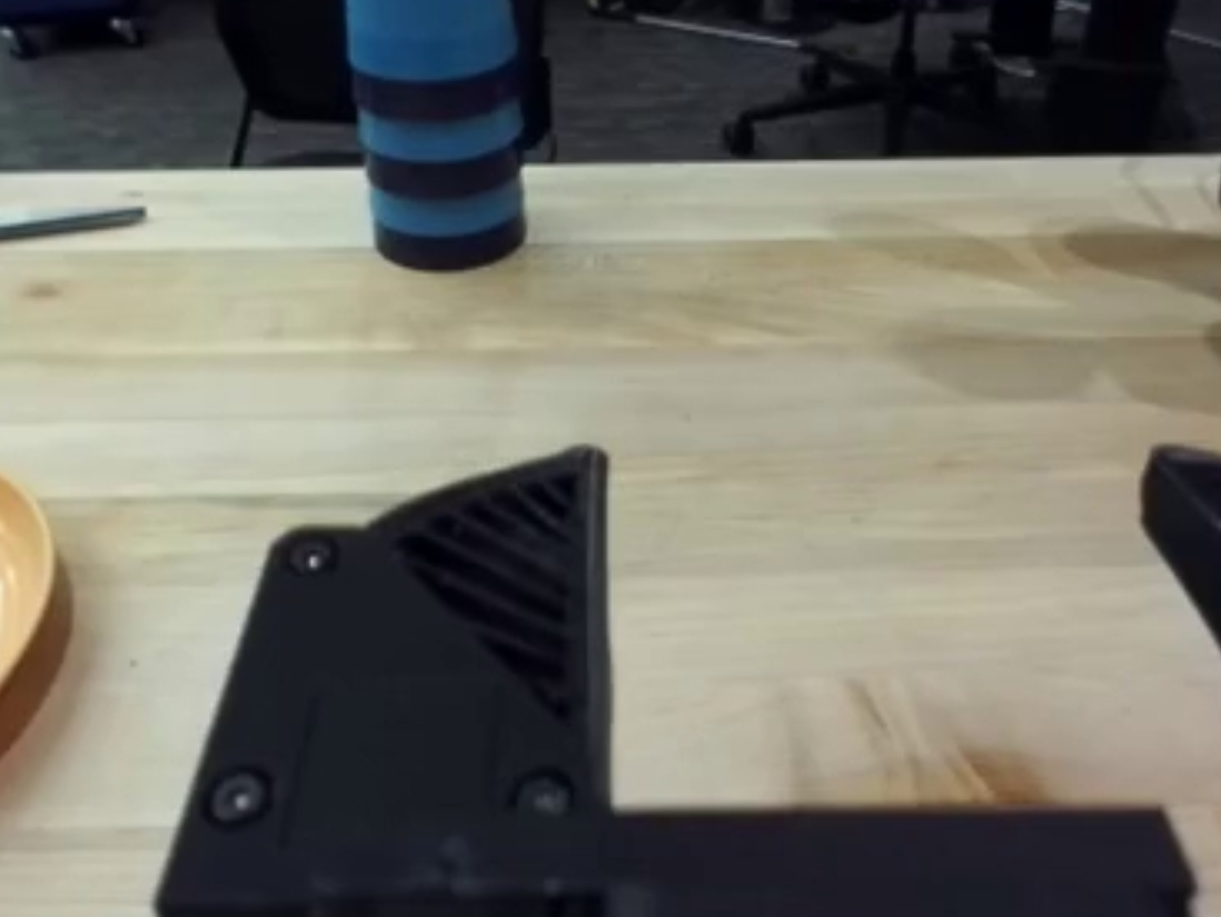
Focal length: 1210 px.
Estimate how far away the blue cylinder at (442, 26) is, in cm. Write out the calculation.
True size ≈ 7.0 cm
Edges: (351, 36), (511, 20)
Size in the image = √((511 − 351)² + (36 − 20)²) = 161 px
Distance from the camera = focal length × true size / size in the image = 1210 × 7.0 / 161 = 52.6 cm
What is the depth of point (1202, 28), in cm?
331.0
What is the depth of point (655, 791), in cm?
34.6
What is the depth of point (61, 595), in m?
0.410
